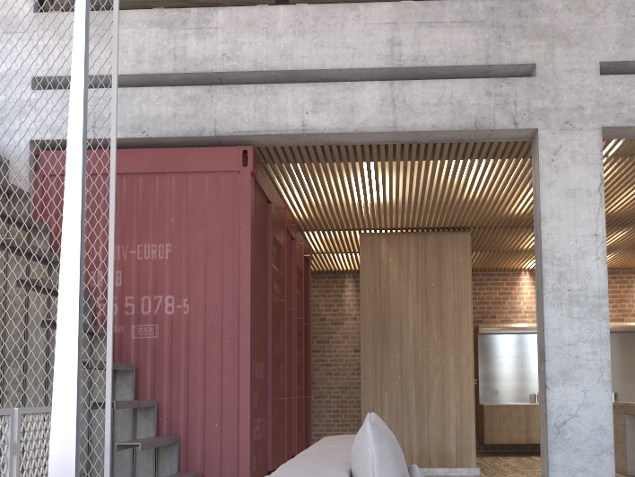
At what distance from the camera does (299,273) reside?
10.2m

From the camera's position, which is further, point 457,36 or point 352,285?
point 352,285

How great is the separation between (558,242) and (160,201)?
338 centimetres

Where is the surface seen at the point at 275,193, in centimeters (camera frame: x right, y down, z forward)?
(-43, -46, 831)

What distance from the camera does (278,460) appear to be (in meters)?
7.85

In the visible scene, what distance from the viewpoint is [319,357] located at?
14.2 metres

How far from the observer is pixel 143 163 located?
22.9ft

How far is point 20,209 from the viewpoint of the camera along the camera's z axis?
22.6 ft

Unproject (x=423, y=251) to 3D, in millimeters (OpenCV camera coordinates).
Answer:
(1412, 181, 10419)

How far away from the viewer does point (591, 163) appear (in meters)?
6.49

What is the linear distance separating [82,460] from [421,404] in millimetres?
4888

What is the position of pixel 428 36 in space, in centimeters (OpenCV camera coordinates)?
(94, -170, 684)

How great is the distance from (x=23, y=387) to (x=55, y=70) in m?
2.73

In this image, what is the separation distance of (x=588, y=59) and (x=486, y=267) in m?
7.60

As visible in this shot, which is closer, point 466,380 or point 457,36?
point 457,36

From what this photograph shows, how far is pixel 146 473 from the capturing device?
636 cm

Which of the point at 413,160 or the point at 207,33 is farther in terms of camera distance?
the point at 413,160

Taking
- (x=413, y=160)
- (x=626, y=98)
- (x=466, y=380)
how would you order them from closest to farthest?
(x=626, y=98), (x=413, y=160), (x=466, y=380)

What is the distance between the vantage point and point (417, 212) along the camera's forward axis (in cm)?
1067

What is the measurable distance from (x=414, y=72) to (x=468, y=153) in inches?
36.2

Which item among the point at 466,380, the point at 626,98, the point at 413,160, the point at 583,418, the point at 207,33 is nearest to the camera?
the point at 583,418

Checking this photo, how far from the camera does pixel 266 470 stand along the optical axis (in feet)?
24.2

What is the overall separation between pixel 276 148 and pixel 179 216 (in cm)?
107
